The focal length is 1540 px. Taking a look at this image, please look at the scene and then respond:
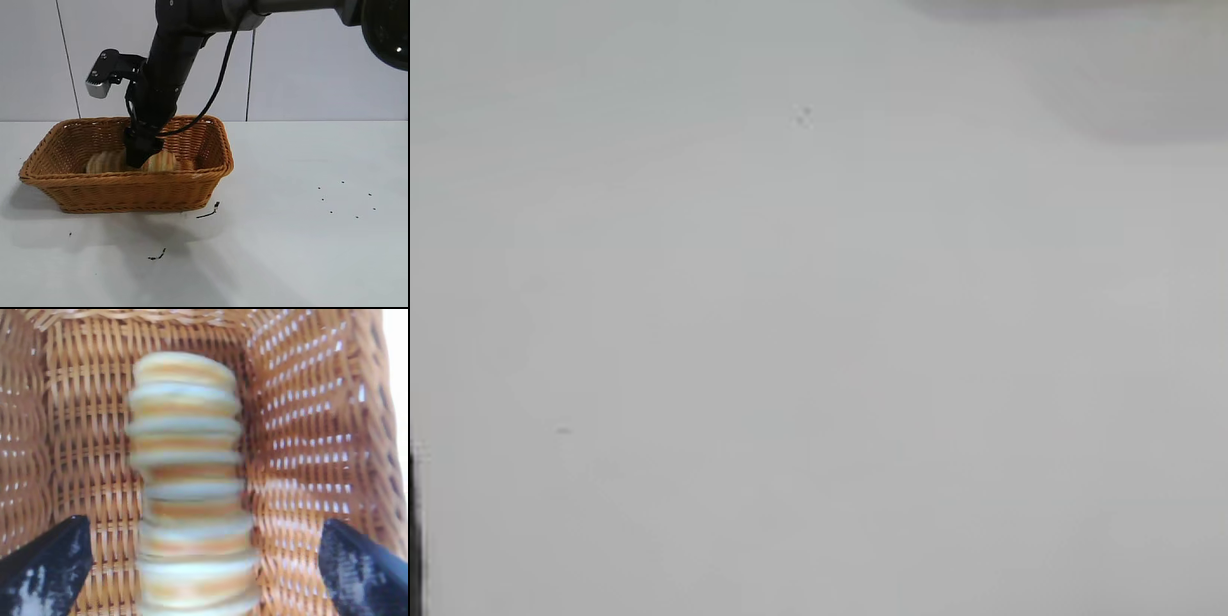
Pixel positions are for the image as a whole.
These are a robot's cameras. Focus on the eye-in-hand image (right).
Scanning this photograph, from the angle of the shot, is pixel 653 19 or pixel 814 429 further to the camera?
pixel 653 19

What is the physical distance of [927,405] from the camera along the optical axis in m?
0.37

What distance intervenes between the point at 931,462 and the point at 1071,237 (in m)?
0.07

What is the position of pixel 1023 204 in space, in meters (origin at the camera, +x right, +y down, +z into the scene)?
(0.053, -0.027, 0.397)

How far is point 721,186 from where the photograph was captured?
0.41m

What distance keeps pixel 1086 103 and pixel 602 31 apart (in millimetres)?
138

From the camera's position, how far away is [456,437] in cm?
38.0

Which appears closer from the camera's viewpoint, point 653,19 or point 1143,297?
point 1143,297

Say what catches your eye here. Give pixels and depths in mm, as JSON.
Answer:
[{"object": "table", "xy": [668, 204], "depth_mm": 407}]

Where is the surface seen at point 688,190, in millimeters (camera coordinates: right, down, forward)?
(-34, -31, 409)

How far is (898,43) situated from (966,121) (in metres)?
0.03

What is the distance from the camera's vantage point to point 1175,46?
16.50 inches

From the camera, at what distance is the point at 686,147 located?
0.42 meters

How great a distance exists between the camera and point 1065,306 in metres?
0.38

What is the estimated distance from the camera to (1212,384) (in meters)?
0.37

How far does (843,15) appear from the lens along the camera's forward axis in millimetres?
435

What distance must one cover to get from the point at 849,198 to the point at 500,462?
0.352 ft

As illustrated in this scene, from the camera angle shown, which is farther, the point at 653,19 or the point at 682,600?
the point at 653,19
